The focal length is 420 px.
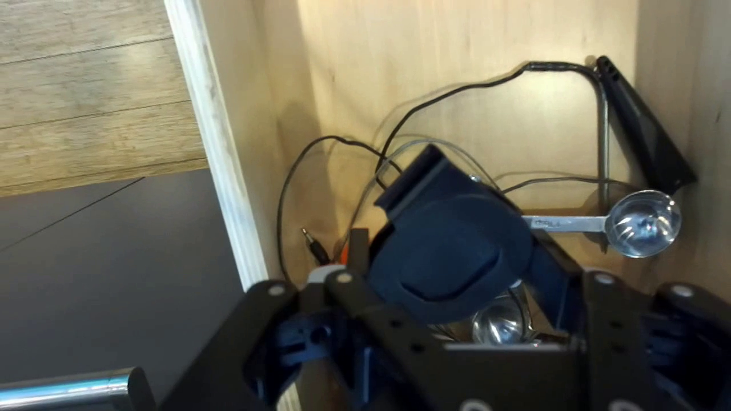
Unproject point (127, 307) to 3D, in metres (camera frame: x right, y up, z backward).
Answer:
(-0.203, -0.084, -0.352)

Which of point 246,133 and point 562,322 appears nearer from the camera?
point 562,322

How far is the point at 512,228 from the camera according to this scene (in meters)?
0.151

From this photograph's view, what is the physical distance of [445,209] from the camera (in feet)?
0.476

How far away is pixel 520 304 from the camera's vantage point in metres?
0.273

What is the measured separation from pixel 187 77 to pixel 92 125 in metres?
1.064

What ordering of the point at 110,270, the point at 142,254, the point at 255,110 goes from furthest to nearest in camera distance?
the point at 142,254, the point at 110,270, the point at 255,110

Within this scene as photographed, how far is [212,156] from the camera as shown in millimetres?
165

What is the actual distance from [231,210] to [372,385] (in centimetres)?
9.9

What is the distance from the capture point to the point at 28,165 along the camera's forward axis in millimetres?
1046

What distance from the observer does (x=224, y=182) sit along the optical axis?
0.551ft

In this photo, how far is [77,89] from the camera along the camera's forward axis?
0.995m

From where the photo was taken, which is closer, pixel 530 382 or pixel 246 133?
pixel 530 382

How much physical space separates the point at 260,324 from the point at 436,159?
8.1 cm

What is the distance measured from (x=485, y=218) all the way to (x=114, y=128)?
3.652 ft

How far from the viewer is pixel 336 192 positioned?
0.260 m

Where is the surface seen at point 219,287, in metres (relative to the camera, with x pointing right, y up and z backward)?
(-0.129, -0.069, -0.361)

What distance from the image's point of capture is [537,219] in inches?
10.13

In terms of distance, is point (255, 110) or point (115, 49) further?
point (115, 49)

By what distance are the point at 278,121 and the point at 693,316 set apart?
0.687 feet

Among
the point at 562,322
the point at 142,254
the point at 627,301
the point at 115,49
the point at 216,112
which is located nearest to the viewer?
the point at 627,301

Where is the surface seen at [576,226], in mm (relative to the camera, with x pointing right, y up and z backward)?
(128, -12, -257)

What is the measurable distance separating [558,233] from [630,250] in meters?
0.042
